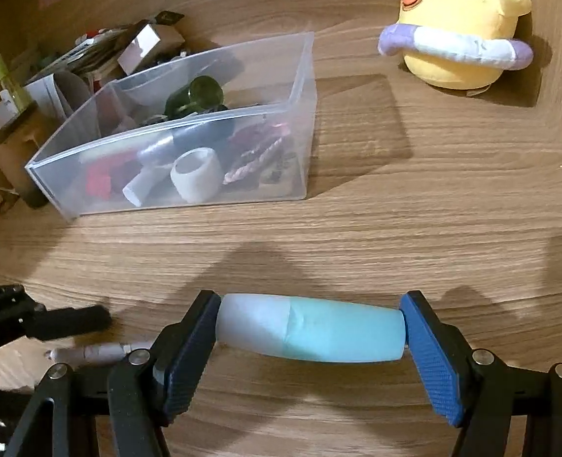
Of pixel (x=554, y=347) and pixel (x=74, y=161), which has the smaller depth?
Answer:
pixel (x=554, y=347)
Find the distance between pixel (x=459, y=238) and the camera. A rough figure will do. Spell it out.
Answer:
sixteen centimetres
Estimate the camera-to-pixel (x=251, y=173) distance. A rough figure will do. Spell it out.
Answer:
nineteen centimetres
